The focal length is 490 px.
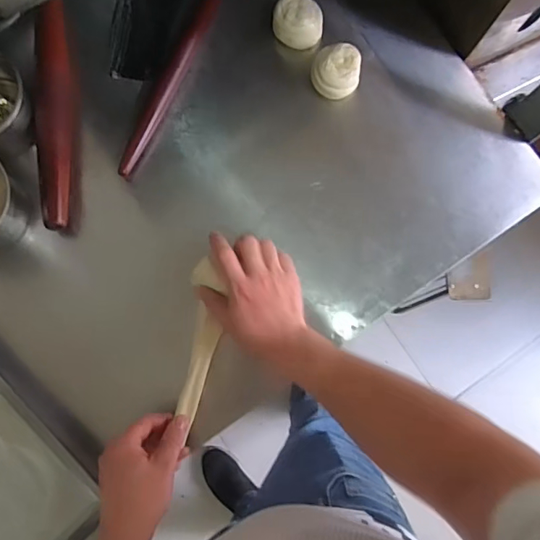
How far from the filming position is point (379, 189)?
2.223 feet

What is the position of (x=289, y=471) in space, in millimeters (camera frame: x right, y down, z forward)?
(31, 309, 745)

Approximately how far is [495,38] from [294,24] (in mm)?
286

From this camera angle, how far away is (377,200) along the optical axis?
26.68 inches

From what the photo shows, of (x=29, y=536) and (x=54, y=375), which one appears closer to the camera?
(x=29, y=536)

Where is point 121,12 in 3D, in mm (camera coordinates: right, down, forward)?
(-208, -363, 684)

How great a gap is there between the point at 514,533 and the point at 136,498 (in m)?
0.34

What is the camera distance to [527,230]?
1.76 metres

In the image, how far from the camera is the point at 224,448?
1.47 meters

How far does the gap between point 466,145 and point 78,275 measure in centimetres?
59.6

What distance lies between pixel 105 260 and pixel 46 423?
0.25 metres

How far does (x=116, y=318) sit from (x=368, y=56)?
57.8 cm

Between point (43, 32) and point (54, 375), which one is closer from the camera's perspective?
point (43, 32)

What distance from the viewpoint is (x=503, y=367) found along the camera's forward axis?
1928mm

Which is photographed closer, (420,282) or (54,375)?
(420,282)

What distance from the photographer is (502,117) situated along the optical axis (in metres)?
0.70

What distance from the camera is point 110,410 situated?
2.511 feet

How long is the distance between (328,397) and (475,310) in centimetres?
158.7

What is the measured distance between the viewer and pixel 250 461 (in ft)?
4.80

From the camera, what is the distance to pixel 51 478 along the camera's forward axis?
589 mm

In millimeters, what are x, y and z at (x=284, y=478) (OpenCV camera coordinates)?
(22, 316, 738)
